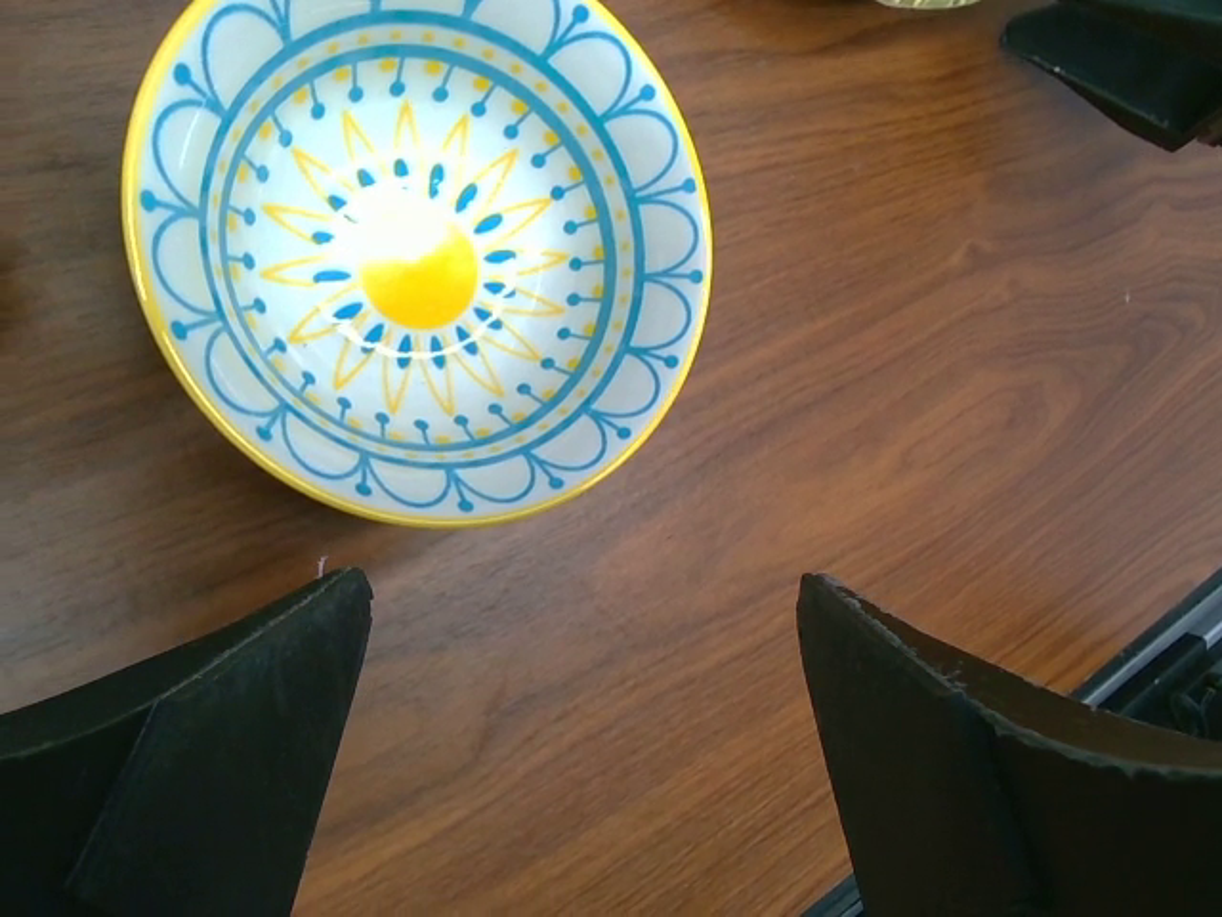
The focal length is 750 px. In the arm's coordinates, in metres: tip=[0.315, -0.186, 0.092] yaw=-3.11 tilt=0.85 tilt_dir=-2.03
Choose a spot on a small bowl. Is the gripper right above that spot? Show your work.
Small bowl: at (417, 218)
Going straight down, the gripper lands at: (460, 519)
Gap right in the picture ≈ -0.015 m
Gap up in the picture ≈ 0.082 m
Picture right, in the arm's axes = (cos(yaw), sin(yaw)) = (cos(-3.11), sin(-3.11)) = (-1.000, -0.032)
Picture up, in the arm's axes = (-sin(yaw), cos(yaw)) = (0.032, -1.000)
Move = gap right × picture right + gap up × picture up = -0.015 × (-1.000, -0.032) + 0.082 × (0.032, -1.000) = (0.018, -0.082) m
Goal = tip + move = (0.315, -0.186) + (0.018, -0.082) = (0.333, -0.268) m
Distance to move = √(0.018² + (-0.082)²) = 0.084 m
Lined up (within 0.02 m)? 0.084 ≥ 0.02, so no
